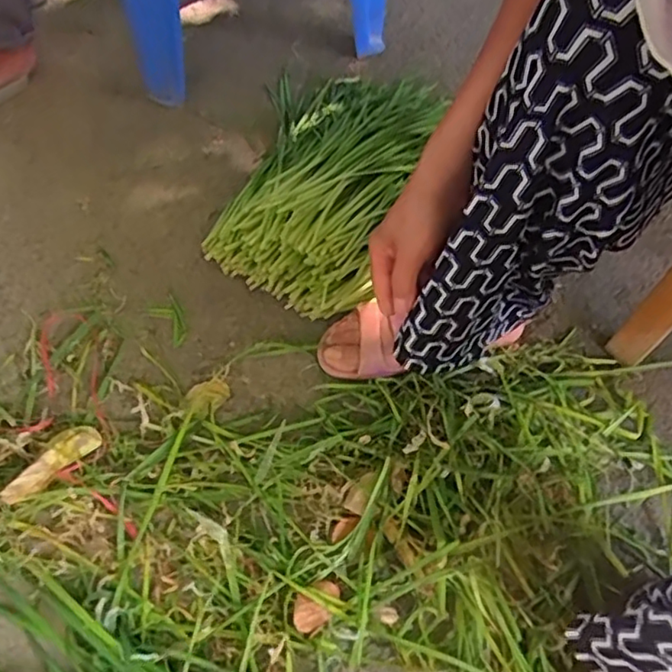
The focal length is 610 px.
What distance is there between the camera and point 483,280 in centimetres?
46.3

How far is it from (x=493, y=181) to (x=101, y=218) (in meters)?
0.543

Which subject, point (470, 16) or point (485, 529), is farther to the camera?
point (470, 16)

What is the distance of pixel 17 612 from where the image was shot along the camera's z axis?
49.3 centimetres

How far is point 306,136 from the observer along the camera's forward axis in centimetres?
80.3

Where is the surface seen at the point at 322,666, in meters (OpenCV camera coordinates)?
(-0.011, 0.263, 0.485)

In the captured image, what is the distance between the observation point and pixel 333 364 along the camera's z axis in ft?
2.083

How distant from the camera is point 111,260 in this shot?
720 mm

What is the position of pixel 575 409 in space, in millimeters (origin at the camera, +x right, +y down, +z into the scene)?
(239, 73, 608)

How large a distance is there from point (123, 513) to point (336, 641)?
0.699 ft

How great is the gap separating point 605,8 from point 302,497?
1.424 ft

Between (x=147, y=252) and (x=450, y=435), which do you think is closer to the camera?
(x=450, y=435)

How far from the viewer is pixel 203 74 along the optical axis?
94.9 centimetres

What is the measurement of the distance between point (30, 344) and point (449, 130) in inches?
18.49

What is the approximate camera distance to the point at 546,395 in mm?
617

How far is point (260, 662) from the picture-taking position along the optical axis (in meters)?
0.483

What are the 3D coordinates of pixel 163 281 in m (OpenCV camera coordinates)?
(-0.200, -0.063, 0.706)

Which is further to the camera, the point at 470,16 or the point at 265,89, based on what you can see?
the point at 470,16

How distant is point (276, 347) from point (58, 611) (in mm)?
310

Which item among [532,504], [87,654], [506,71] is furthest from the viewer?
[532,504]

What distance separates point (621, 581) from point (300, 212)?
1.493 feet

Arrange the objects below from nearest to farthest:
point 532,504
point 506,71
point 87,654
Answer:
point 506,71 → point 87,654 → point 532,504

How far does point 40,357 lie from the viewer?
2.061 ft
